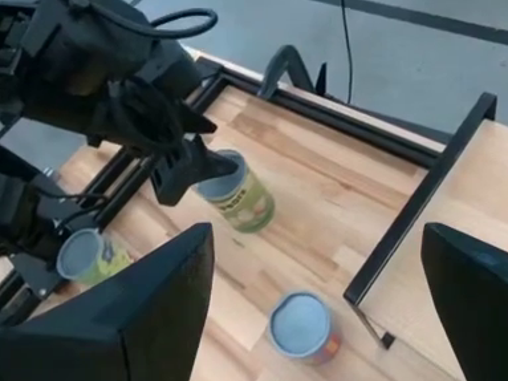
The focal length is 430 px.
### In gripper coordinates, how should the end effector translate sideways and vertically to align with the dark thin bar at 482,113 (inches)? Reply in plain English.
To center the dark thin bar at 482,113 on the tool axis, the gripper moves 5.9 inches right and 1.1 inches down.

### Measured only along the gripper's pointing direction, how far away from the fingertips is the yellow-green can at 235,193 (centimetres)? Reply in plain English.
Looking down the gripper's axis, the fingertips are behind the yellow-green can at 235,193 by 35.4 centimetres.

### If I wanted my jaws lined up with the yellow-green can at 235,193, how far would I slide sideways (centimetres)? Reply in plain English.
Laterally, the yellow-green can at 235,193 lies away from the gripper tips by 6.7 centimetres left.

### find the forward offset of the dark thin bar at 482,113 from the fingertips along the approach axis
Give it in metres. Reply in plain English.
Projected onto the approach axis, the distance from the fingertips to the dark thin bar at 482,113 comes to 0.247 metres.

